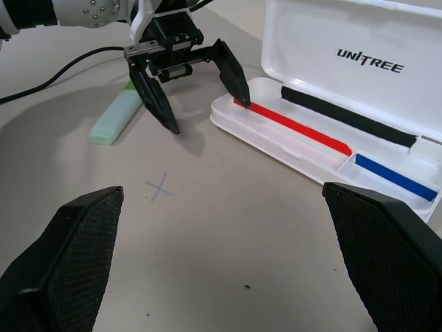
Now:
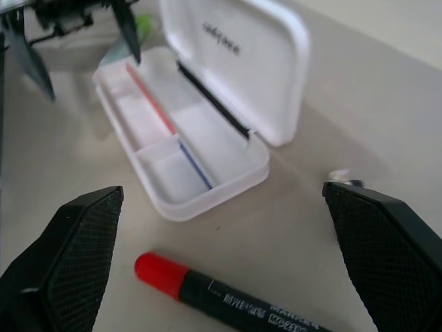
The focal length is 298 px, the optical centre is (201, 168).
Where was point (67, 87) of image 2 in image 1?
[56, 156]
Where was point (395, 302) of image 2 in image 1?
on the gripper
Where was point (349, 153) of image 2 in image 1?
hidden
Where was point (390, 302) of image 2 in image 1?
on the gripper
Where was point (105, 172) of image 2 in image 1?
hidden
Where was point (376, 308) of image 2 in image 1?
on the gripper
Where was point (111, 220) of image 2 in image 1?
on the gripper
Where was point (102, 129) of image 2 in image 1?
hidden
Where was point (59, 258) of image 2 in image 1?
on the gripper
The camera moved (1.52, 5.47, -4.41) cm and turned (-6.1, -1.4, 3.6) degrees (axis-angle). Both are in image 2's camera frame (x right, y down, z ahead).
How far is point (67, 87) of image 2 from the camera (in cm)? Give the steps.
Match in image 1: (56, 156)
Lens distortion: small
Corrected for the turn = (56, 156) rotated by (6.1, 1.4, -3.6) degrees = (62, 133)
Disparity in y = 133 − 87 = 46 px
Pixels from centre = 133 − 168 = -35 px
Depth = (focal length × move down − pixels from centre × move ahead) / disparity = (298 × 5.47 − (-35) × (-4.41)) / 46 = (1630.06 − 154.35) / 46 = 1475.71 / 46 = 32.1 cm
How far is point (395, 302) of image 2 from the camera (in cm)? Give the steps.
Match in image 1: it moves with the camera, so can't triangulate
Depth ≈ 6.6 cm
